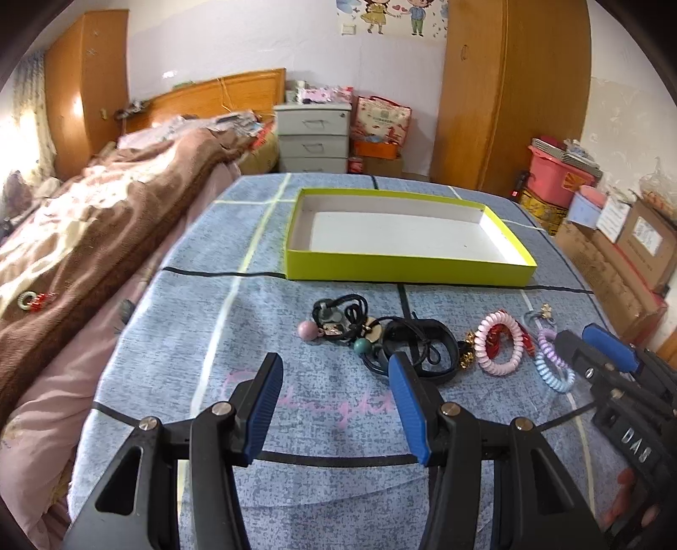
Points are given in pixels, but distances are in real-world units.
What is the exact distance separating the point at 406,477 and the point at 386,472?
13 mm

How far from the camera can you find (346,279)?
240 mm

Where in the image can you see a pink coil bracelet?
[499, 346]

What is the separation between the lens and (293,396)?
0.535 feet

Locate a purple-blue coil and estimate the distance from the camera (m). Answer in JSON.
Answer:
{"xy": [550, 363], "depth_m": 0.177}

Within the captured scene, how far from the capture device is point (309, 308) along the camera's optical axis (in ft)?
0.722

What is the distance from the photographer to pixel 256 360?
0.596 ft

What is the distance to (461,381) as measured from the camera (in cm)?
17.1

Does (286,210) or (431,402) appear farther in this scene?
(286,210)

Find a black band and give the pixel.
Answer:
(427, 351)

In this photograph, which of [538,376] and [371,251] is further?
[371,251]

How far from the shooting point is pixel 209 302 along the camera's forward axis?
0.214 meters

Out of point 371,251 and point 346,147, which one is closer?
point 371,251

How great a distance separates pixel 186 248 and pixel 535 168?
4.192 feet

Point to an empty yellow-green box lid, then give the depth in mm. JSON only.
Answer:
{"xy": [405, 267], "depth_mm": 229}

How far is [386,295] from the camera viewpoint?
0.233 m

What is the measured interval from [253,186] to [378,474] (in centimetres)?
43.4

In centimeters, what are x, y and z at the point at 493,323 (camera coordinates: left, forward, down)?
(-12.6, 17.7, 2.5)

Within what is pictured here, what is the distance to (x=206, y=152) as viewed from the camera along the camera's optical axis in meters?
0.673

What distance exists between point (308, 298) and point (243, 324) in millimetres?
61

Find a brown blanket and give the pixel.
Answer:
(85, 236)

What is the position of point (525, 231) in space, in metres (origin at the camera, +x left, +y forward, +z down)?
(-0.330, 0.354, -0.104)
